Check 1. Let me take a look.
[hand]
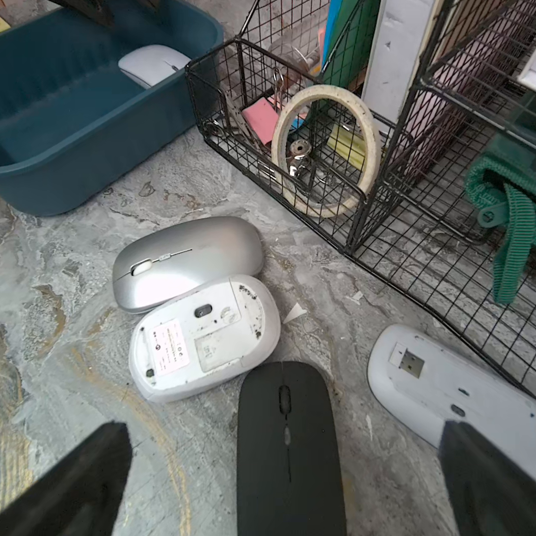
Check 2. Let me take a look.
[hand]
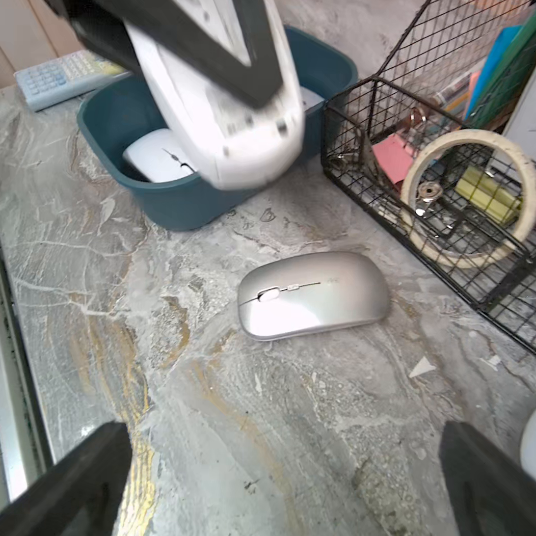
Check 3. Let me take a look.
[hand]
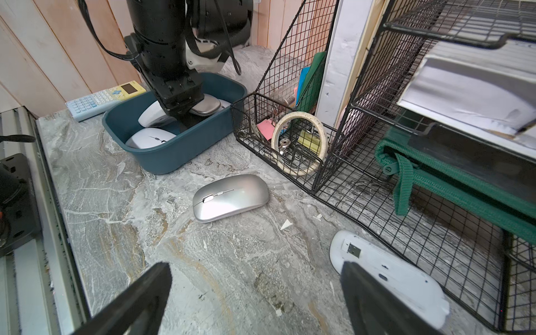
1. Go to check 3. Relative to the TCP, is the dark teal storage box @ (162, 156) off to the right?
No.
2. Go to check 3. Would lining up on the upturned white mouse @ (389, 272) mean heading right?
Yes.
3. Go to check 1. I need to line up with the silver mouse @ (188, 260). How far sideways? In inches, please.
Left 2.9 inches.
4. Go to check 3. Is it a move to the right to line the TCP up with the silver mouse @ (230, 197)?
No.
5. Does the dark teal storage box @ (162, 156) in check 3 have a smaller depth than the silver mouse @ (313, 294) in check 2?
No.
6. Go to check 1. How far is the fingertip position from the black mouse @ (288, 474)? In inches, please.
4.4 inches.
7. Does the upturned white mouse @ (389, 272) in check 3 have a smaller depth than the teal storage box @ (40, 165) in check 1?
Yes.
